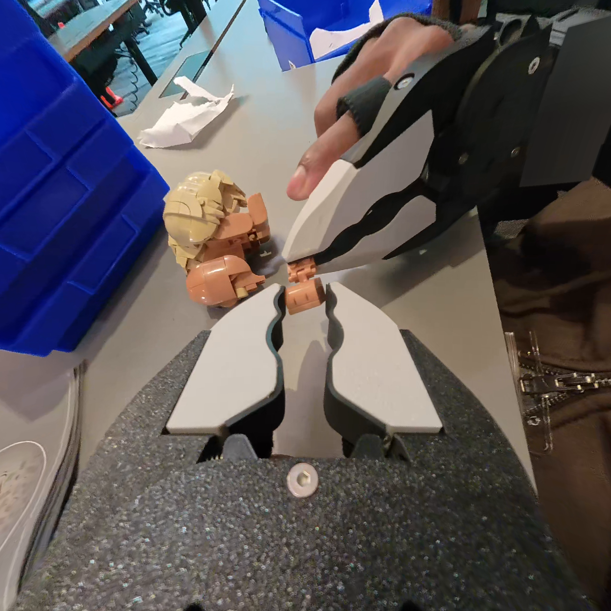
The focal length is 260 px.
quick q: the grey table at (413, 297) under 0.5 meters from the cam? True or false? true
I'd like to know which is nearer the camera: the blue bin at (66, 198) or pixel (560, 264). pixel (560, 264)
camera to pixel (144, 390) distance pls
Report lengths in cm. 7.2
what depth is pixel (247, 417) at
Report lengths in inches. 2.6
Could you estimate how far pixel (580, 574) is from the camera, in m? 0.123
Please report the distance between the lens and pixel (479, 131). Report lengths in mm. 124
